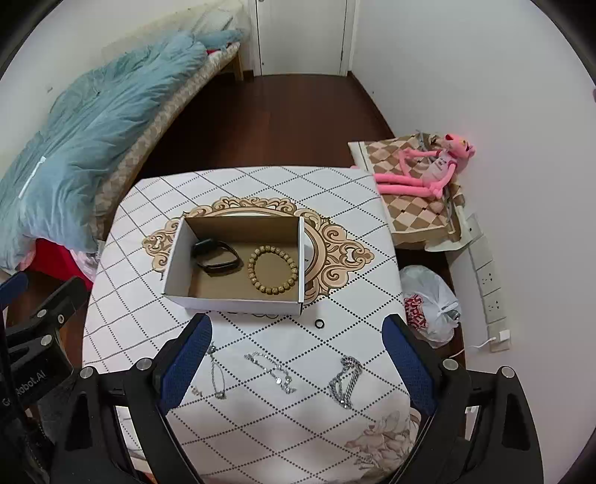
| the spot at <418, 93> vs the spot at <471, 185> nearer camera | the spot at <471, 185> |
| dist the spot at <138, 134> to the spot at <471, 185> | 110 cm |
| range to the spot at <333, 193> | 42 cm |
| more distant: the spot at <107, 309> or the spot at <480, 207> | the spot at <480, 207> |
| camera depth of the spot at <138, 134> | 54 cm |
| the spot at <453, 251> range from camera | 70 cm |
